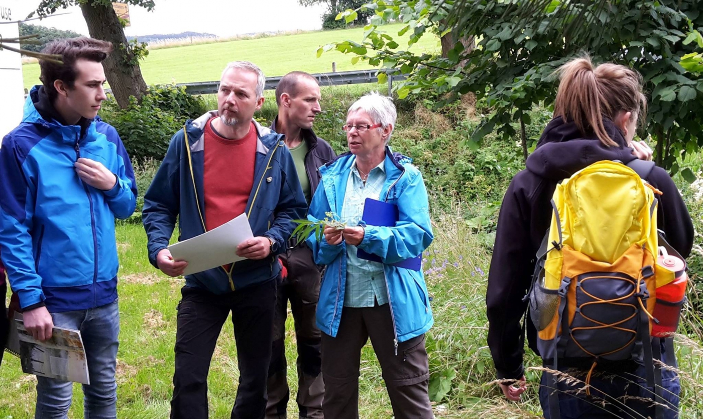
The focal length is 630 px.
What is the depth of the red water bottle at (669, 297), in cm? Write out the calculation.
Edges: (664, 247), (656, 337)
True size ≈ 27.5 cm
Apparent size = √((664 − 656)² + (337 − 247)²) = 90 px
Distance = focal length × true size / apparent size = 630 × 27.5 / 90 = 192.5 cm
